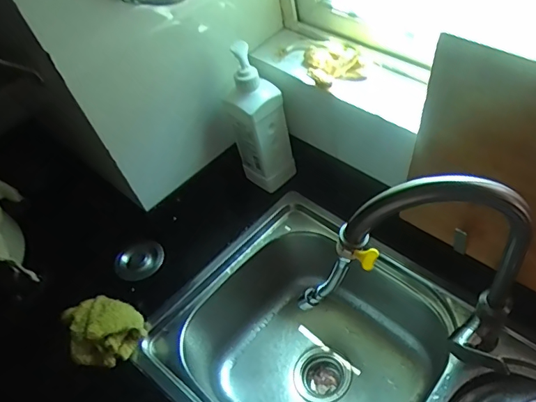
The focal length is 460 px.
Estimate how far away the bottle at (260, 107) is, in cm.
82.2
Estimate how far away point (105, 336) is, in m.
0.728
